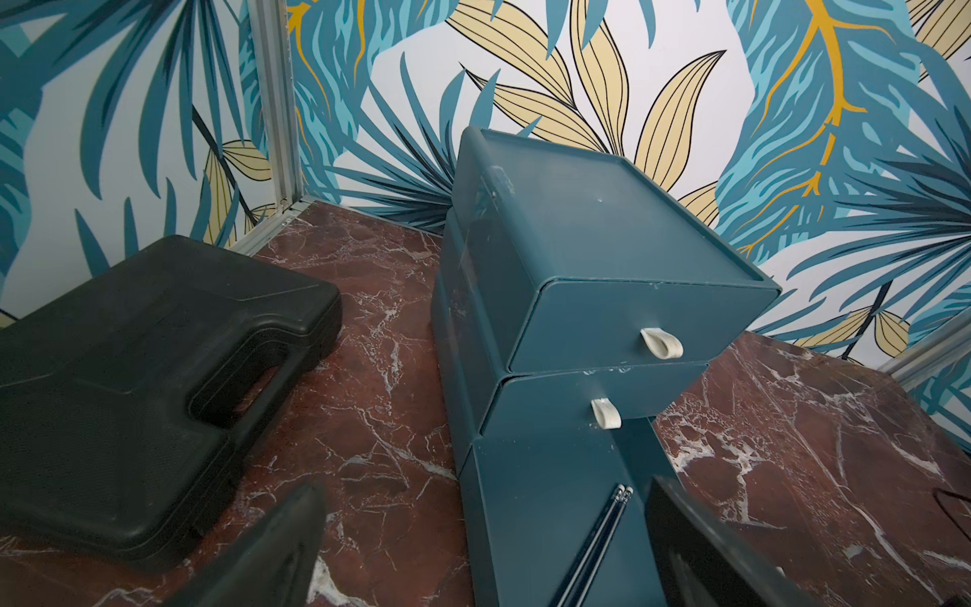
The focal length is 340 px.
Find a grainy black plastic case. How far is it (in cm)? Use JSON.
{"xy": [131, 367], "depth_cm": 24.5}
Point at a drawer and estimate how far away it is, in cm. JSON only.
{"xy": [604, 236], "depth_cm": 21.8}
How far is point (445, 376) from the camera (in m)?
0.352
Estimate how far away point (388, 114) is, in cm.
52.0
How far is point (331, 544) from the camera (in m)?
0.256
